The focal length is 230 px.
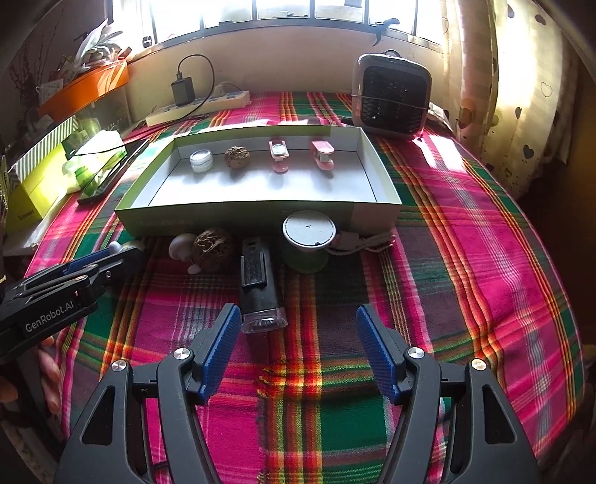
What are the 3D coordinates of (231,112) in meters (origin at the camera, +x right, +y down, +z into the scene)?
(-0.132, -0.280, 0.393)

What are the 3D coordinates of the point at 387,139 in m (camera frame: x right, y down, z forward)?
(0.140, -0.168, 0.302)

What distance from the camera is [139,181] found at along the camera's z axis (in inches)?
7.35

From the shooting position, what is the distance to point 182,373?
0.064 metres

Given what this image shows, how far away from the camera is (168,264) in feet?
0.542

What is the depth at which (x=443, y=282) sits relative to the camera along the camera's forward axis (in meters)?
0.152

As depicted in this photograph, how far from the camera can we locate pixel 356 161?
0.822ft

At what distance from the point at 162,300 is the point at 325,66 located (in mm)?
604

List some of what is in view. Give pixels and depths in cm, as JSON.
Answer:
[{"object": "flashlight", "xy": [257, 282], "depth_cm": 13.1}]

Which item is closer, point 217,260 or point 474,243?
point 217,260

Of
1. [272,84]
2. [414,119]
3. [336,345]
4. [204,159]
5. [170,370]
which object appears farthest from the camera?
[272,84]

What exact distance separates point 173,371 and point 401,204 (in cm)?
16.6

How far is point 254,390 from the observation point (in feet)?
0.364

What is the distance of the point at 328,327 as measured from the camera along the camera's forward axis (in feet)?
0.447

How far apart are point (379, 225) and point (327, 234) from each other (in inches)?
2.07

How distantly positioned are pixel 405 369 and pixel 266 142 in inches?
10.55

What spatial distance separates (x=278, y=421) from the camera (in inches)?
3.93

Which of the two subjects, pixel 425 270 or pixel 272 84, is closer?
pixel 425 270
